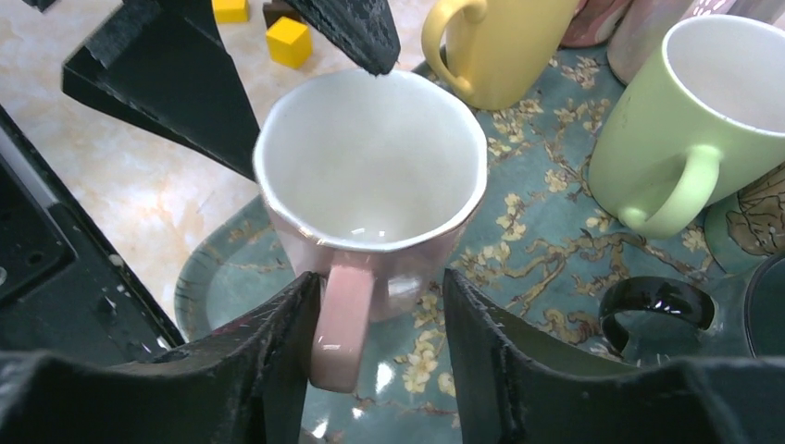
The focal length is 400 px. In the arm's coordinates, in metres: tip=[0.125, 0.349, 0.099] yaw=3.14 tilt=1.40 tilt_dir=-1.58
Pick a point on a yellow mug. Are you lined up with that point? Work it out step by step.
Yellow mug: at (501, 47)
Where the gripper would land if it went straight down: (382, 279)
Gap right in the picture ≈ 0.072 m
Gap up in the picture ≈ 0.160 m
Picture right, in the arm's axes = (cos(yaw), sin(yaw)) = (cos(3.14), sin(3.14)) = (-1.000, 0.002)
Picture up, in the arm's axes = (-sin(yaw), cos(yaw)) = (-0.002, -1.000)
Move = gap right × picture right + gap up × picture up = 0.072 × (-1.000, 0.002) + 0.160 × (-0.002, -1.000) = (-0.072, -0.160) m
New position = tip + move = (0.125, 0.349) + (-0.072, -0.160) = (0.053, 0.189) m
Distance to move = √((-0.072)² + (-0.160)²) = 0.175 m
Lined up (within 0.02 m)? 0.175 ≥ 0.02, so no
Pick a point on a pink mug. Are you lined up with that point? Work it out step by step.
Pink mug: at (370, 157)
Where the gripper would land if it went straight down: (382, 279)
Gap right in the picture ≈ -0.005 m
Gap up in the picture ≈ 0.053 m
Picture right, in the arm's axes = (cos(yaw), sin(yaw)) = (cos(3.14), sin(3.14)) = (-1.000, 0.002)
Picture up, in the arm's axes = (-sin(yaw), cos(yaw)) = (-0.002, -1.000)
Move = gap right × picture right + gap up × picture up = -0.005 × (-1.000, 0.002) + 0.053 × (-0.002, -1.000) = (0.005, -0.053) m
New position = tip + move = (0.125, 0.349) + (0.005, -0.053) = (0.130, 0.296) m
Distance to move = √(0.005² + (-0.053)²) = 0.053 m
Lined up (within 0.02 m)? 0.053 ≥ 0.02, so no
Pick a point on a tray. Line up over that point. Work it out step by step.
Tray: at (537, 268)
Where the gripper would land if it went straight down: (382, 279)
Gap right in the picture ≈ 0.096 m
Gap up in the picture ≈ 0.042 m
Picture right, in the arm's axes = (cos(yaw), sin(yaw)) = (cos(3.14), sin(3.14)) = (-1.000, 0.002)
Picture up, in the arm's axes = (-sin(yaw), cos(yaw)) = (-0.002, -1.000)
Move = gap right × picture right + gap up × picture up = 0.096 × (-1.000, 0.002) + 0.042 × (-0.002, -1.000) = (-0.096, -0.042) m
New position = tip + move = (0.125, 0.349) + (-0.096, -0.042) = (0.029, 0.307) m
Distance to move = √((-0.096)² + (-0.042)²) = 0.105 m
Lined up already (within 0.02 m)? 0.105 ≥ 0.02, so no
